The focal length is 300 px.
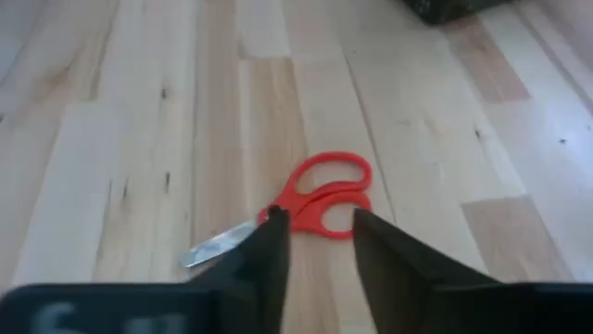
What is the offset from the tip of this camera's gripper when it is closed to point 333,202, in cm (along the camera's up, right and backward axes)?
(-0.1, 1.1, -7.6)

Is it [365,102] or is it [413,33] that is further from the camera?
[413,33]

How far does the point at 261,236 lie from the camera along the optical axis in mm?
80

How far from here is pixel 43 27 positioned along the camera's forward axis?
0.882 ft

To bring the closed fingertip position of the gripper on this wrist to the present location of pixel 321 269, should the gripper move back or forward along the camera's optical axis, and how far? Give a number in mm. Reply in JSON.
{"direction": "forward", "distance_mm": 58}

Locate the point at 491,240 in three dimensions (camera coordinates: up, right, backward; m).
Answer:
(-0.042, 0.113, -0.175)

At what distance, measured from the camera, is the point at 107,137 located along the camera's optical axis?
0.690 ft

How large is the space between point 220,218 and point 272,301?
0.121 meters

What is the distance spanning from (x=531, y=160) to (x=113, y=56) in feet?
1.082

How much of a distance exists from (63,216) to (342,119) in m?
0.191

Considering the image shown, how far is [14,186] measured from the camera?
19.2 centimetres

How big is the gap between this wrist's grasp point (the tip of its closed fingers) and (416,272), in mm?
49

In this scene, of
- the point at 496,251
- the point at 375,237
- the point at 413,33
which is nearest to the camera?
the point at 375,237

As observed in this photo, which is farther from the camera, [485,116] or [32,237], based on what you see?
[485,116]

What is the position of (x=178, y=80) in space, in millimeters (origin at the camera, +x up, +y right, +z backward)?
(71, -95, -237)

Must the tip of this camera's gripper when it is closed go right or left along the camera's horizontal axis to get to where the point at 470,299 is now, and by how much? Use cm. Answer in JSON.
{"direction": "right", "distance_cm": 1.7}

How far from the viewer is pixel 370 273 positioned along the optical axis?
0.088 m

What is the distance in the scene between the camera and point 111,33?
0.867 ft

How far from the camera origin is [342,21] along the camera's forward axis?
270mm

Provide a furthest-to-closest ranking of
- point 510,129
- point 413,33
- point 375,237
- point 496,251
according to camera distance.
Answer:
point 413,33 → point 510,129 → point 496,251 → point 375,237

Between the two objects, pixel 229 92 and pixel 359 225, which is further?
pixel 229 92

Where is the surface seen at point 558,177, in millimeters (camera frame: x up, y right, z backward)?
(-5, 170, -195)

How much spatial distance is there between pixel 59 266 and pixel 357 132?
0.653ft

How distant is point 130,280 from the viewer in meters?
0.164

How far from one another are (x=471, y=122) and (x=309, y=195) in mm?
132

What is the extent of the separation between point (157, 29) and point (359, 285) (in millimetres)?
268

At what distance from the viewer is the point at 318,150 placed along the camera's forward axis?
205 millimetres
